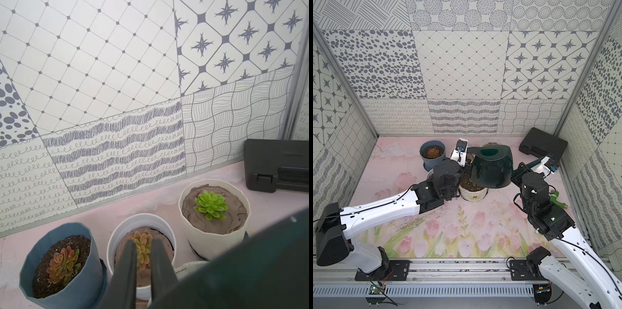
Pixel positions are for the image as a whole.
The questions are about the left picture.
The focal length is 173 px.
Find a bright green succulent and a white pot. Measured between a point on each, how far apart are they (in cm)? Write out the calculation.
Bright green succulent: at (210, 205), depth ≈ 34.8 cm
White pot: at (140, 217), depth ≈ 36.9 cm
Difference in the image plane ≈ 14.3 cm
Depth difference = 36.9 − 34.8 = 2.1 cm
Straight-line distance = √(difference in the image plane² + depth difference²) = √(14.3² + 2.1²) = 14.5 cm
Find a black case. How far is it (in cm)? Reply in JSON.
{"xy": [296, 166], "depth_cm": 47.5}
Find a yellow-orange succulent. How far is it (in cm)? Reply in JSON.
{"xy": [140, 237], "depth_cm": 32.9}
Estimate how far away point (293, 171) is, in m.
0.473
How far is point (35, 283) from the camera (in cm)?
32.7
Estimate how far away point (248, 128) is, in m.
0.620
